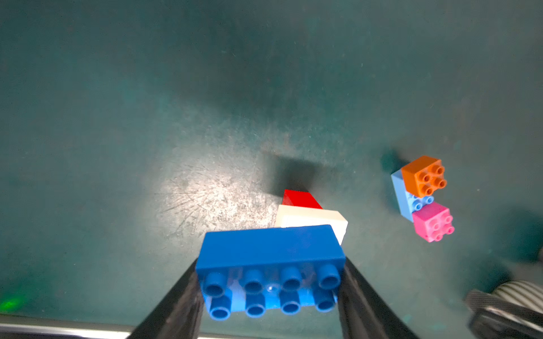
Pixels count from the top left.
**Question:** If a detector's box slid from the blue brick at (261, 270) onto the small pink plastic brick at (432, 219) by mistake, did it slide right or left?
**Answer:** Right

**Question:** Which sideways nudge to the blue brick at (261, 270) is the risky one with the small pink plastic brick at (432, 219) nearby, left or right from the camera's view?
**Answer:** Right

**Question:** A helper must lay a rope straight from the camera to one object. Which requires the longest rope, the small pink plastic brick at (432, 219) or the blue brick at (261, 270)?
**Answer:** The small pink plastic brick

**Question:** When rendering a z-buffer whose values increase with distance from the camera, which has the smaller value, the small pink plastic brick at (432, 219) or the blue brick at (261, 270)?
**Answer:** The blue brick

